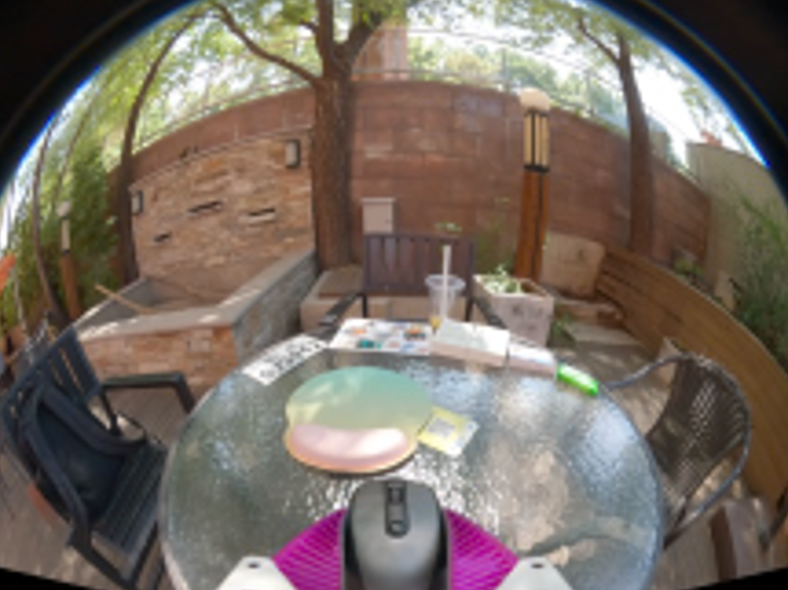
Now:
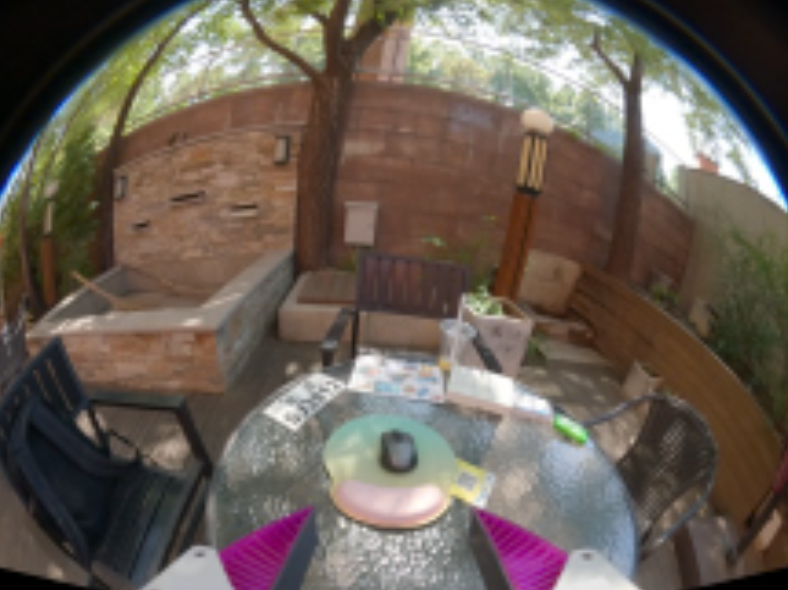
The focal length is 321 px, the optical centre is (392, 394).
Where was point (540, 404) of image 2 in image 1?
[541, 355]
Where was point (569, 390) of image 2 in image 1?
[599, 370]
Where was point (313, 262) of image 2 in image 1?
[334, 260]
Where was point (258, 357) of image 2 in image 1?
hidden
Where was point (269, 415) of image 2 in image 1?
[246, 374]
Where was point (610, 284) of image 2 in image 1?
[633, 262]
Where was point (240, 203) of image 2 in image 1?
[257, 208]
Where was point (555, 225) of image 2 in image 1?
[573, 207]
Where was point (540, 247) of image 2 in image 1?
[561, 229]
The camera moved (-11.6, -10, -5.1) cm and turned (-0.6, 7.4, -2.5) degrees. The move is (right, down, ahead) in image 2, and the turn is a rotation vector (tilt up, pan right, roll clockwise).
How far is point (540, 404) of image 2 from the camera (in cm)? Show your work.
Match in image 1: (541, 355)
Lens distortion: too large to triangulate
Estimated depth ≈ 70.0 cm
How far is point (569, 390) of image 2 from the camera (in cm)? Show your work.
Match in image 1: (599, 370)
Lens distortion: too large to triangulate
Estimated depth ≈ 228.8 cm
